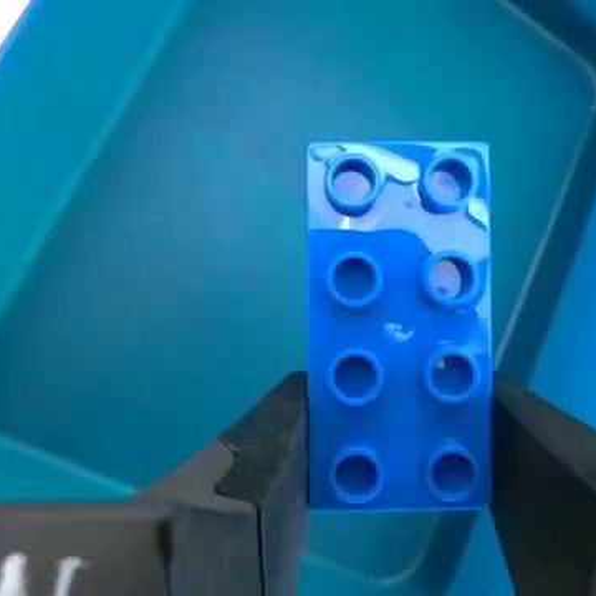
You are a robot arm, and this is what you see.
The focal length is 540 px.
Input: Because of the blue block @ (396, 192), which side of the frame is the risky lane, right or left?
1. left
2. right
Output: 2
Input: Sorting detections by x ascending, would the blue tray @ (58, 325) come after or before an object sitting exactly at the image centre?
1. before
2. after
Output: 1
